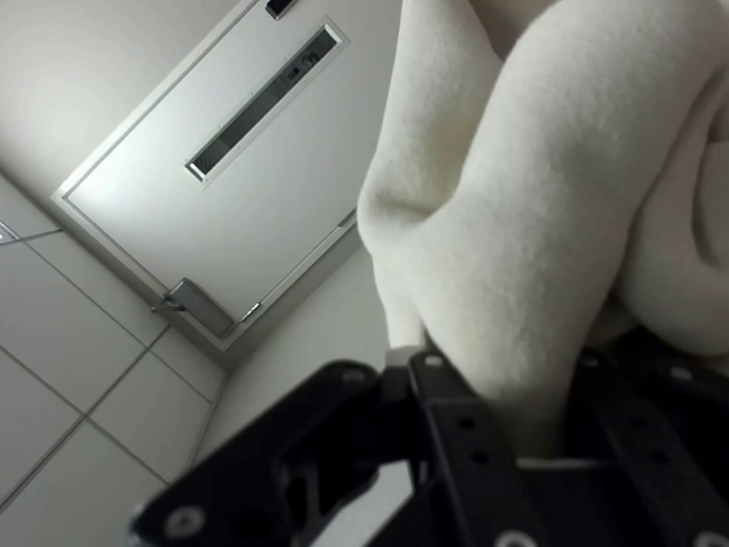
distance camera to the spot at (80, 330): 2.0 metres
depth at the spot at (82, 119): 2.6 metres
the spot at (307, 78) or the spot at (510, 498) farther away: the spot at (307, 78)
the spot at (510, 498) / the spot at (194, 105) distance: 2.7 metres
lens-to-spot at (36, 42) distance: 2.5 metres
